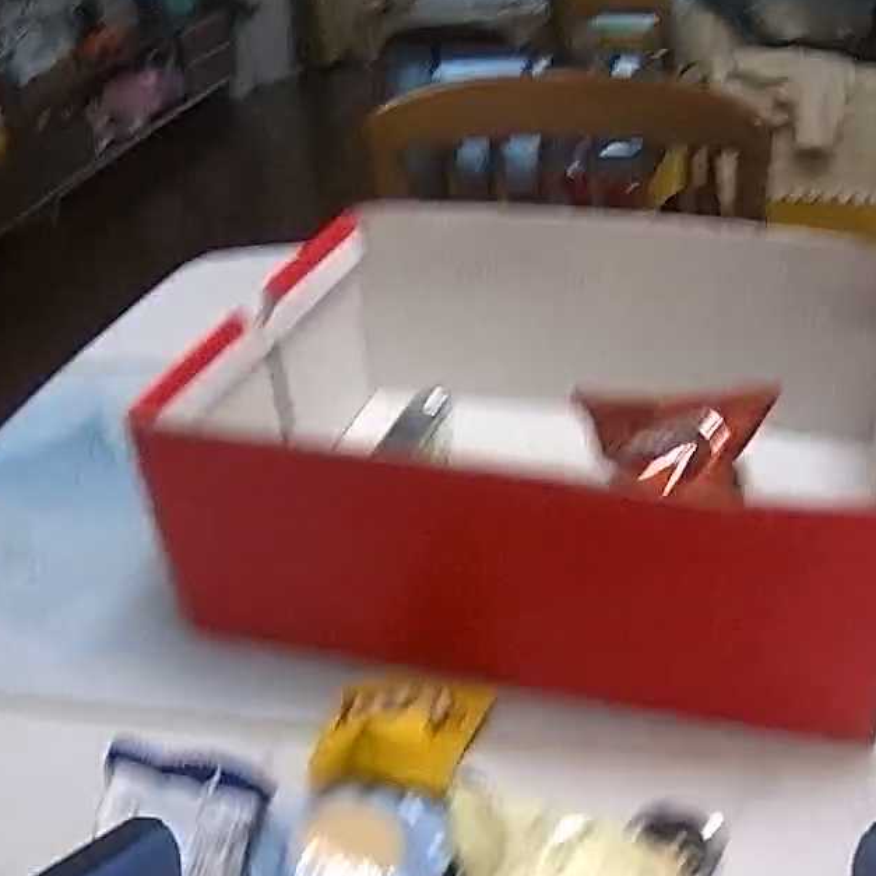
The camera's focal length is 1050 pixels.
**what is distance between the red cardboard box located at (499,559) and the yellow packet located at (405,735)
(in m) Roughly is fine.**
0.07 m

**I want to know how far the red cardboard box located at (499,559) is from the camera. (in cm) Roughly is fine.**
33 cm

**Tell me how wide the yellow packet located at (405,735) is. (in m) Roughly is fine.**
0.05 m

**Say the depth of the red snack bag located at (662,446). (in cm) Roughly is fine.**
40 cm

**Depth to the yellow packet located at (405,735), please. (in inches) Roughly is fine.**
14 in

